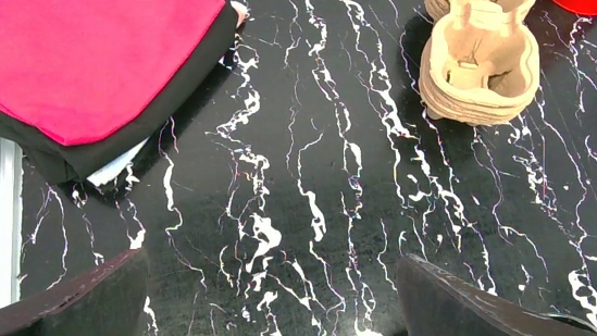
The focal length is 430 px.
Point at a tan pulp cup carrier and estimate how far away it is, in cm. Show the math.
Location: (480, 62)
Edge pixels: (432, 34), (531, 34)
Span in the image = 531 - 432 = 99 px
Real span: about 9.8 cm
Depth = focal length * real span / span in the image = 430 * 9.8 / 99 = 42.6 cm
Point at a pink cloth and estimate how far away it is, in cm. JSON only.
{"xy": [66, 35], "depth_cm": 42.5}
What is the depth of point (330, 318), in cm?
39.6
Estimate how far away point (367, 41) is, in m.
0.500
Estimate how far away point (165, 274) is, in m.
0.403
